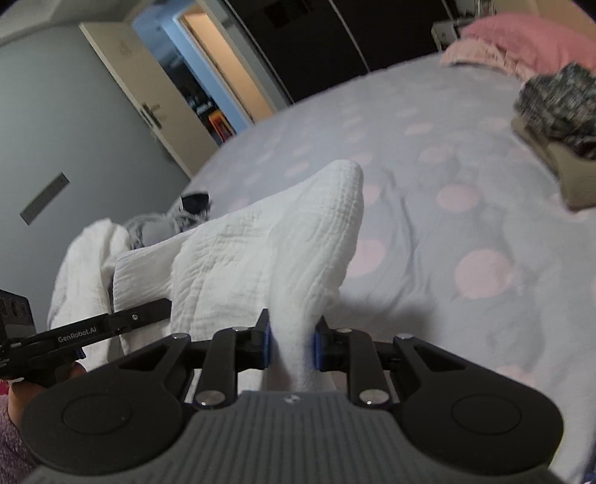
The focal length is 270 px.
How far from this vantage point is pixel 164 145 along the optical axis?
1936mm

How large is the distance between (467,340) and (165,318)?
284 millimetres

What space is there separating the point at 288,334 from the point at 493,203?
361mm

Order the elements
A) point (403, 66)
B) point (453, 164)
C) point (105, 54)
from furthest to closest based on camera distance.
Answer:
point (105, 54), point (403, 66), point (453, 164)

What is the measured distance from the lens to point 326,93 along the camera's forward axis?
132.9cm

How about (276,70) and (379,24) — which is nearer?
(379,24)

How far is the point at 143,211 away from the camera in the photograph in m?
1.84

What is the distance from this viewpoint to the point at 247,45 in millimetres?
1906

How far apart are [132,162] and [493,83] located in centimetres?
217.3

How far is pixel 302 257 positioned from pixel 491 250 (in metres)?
0.27

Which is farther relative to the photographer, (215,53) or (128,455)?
(215,53)

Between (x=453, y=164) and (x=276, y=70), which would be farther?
(x=276, y=70)

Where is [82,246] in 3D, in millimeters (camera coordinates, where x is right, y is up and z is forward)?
(-491, 14, 521)

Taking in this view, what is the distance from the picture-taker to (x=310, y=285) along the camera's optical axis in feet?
0.39

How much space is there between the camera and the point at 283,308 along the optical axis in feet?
0.39

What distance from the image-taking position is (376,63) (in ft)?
6.09

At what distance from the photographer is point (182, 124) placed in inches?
85.69

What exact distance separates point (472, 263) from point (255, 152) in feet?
3.21

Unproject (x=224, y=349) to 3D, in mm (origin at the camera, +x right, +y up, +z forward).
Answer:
(-21, -30, 80)

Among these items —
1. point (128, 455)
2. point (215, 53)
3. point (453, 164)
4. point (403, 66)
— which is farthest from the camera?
point (215, 53)

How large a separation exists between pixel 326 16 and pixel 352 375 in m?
2.52

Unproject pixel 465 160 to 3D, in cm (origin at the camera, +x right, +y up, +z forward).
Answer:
(30.4, 16.1, 40.3)

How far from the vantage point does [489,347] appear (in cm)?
20.5
